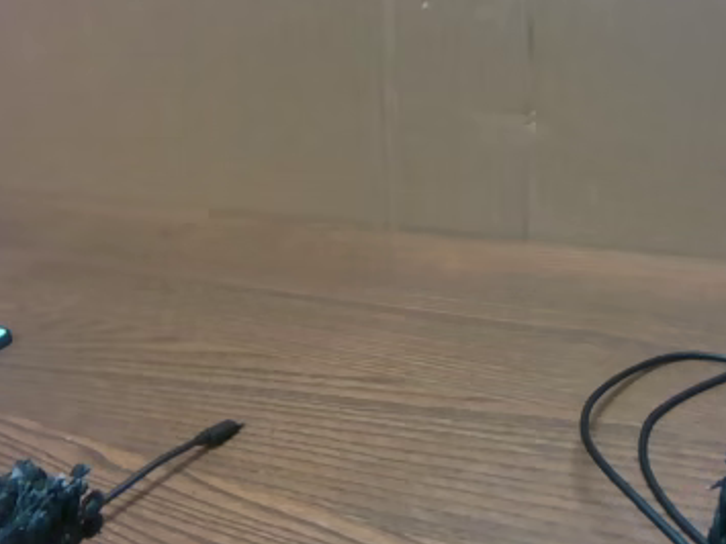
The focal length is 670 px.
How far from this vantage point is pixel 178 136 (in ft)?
2.597

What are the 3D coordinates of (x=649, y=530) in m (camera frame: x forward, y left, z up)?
(0.317, -0.140, -0.126)

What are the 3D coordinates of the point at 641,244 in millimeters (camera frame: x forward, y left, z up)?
(599, -257, 26)

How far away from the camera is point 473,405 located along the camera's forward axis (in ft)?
1.371

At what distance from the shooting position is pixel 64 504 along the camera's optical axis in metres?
0.095

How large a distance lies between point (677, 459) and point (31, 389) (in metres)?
0.431

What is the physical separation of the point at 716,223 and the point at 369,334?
32.1cm

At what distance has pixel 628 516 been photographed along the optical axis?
326mm

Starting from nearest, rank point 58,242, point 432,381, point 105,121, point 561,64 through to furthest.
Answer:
1. point 432,381
2. point 561,64
3. point 58,242
4. point 105,121

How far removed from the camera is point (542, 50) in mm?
570

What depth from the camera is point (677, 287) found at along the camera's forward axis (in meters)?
0.529

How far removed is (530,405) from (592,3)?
343mm

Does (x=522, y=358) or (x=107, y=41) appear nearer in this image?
(x=522, y=358)

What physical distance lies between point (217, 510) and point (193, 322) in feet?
0.734

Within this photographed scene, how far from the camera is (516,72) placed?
58.8 centimetres

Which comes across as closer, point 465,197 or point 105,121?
point 465,197

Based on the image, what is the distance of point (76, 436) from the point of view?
1.418 feet

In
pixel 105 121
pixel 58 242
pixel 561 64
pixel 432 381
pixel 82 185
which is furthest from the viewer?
pixel 82 185

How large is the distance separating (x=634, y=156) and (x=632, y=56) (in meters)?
0.086

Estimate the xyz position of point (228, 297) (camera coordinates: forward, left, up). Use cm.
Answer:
(59.2, 11.8, -2.2)

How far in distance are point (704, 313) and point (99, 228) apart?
644 millimetres

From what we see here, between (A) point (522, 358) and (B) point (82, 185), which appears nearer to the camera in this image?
(A) point (522, 358)

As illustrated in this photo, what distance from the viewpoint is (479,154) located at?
0.635 m
